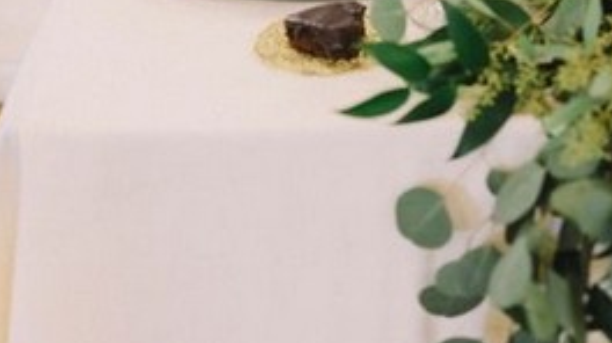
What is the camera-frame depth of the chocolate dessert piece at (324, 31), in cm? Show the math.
Edges: (284, 31), (365, 31)
Actual size across the view ≈ 4.9 cm
Size in pixels = 365 − 284 = 81 px
Focal length ≈ 2380 px
Depth = focal length × actual size ÷ size in pixels = 2380 × 4.9 ÷ 81 = 144.0 cm
